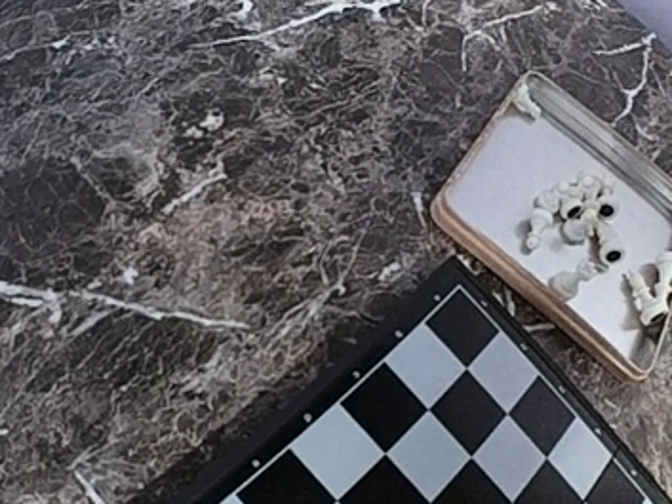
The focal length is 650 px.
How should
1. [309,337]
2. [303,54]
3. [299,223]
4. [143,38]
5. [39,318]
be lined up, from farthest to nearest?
[303,54]
[143,38]
[299,223]
[309,337]
[39,318]

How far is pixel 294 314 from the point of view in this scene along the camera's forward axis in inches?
12.77

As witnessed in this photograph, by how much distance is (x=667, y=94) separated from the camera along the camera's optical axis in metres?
0.53

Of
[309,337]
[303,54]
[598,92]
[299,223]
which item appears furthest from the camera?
[598,92]

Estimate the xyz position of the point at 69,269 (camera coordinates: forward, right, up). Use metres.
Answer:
(0.299, -0.129, -0.009)

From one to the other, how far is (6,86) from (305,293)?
0.689 feet

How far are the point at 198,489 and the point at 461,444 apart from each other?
12.5 cm

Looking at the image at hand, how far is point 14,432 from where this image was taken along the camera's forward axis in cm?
25.6

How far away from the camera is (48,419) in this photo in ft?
0.86

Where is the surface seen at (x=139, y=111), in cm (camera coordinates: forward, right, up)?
(35.5, -11.0, 8.1)

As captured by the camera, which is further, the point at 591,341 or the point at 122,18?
the point at 122,18

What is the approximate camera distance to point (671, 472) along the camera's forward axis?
13.76 inches

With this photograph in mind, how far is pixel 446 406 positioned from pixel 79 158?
0.750ft

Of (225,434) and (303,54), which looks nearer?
(225,434)

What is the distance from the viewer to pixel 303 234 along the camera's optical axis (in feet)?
1.14

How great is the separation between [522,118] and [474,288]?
0.526 feet

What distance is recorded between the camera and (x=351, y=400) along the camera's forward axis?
294mm

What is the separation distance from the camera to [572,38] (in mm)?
520

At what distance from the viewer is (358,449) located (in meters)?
0.28

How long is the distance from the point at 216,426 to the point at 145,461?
0.118 feet

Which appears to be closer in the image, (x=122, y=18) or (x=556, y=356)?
(x=556, y=356)

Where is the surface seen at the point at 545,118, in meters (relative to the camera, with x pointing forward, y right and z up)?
(0.455, 0.154, 0.094)

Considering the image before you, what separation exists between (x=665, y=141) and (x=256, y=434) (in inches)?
16.28
